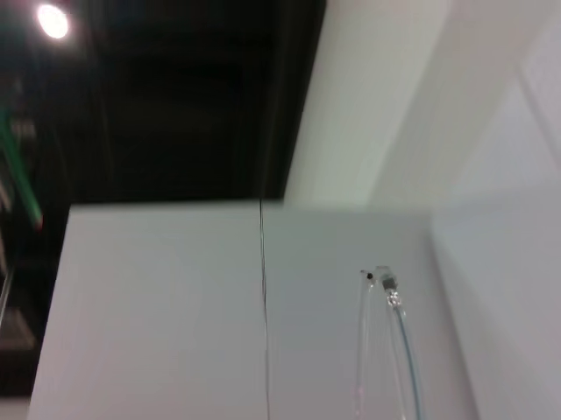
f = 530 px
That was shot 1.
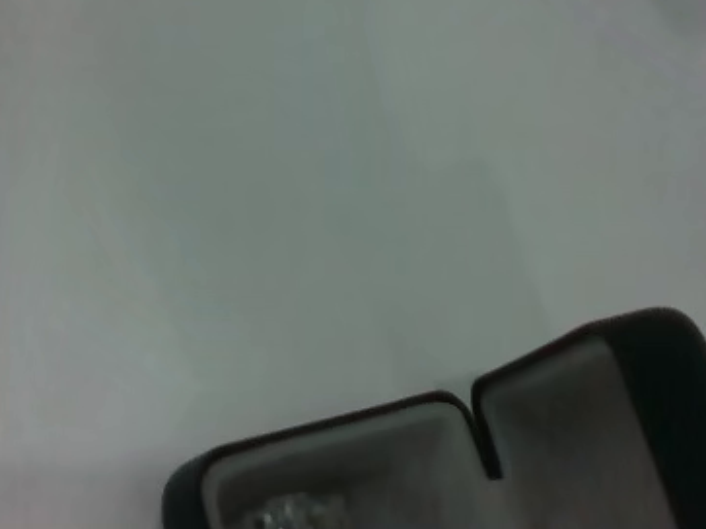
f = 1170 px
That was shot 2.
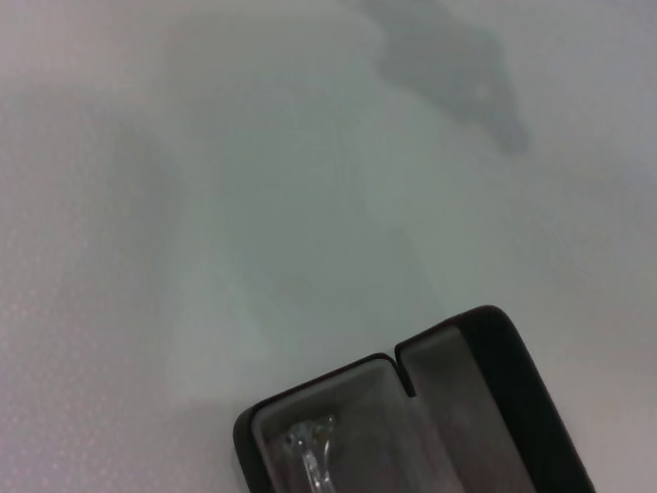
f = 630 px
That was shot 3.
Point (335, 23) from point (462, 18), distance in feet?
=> 0.3 feet
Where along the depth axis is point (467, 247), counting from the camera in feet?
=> 1.0 feet
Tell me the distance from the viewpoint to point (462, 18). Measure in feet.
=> 1.2 feet
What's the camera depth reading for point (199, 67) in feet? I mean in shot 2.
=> 0.8 feet
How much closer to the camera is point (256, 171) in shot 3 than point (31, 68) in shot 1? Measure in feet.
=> 9.8 feet
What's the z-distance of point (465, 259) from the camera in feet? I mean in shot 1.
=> 3.3 feet
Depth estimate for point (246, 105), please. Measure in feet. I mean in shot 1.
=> 10.8 feet
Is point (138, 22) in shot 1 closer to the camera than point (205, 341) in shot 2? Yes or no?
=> no
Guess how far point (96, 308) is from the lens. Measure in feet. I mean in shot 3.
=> 0.7 feet
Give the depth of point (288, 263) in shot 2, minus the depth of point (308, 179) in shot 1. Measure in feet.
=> -7.2 feet
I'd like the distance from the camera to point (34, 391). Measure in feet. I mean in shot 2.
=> 0.7 feet
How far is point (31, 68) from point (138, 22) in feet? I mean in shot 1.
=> 2.5 feet
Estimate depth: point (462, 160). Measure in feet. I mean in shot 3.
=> 1.0 feet
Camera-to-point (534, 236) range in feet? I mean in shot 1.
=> 2.6 feet
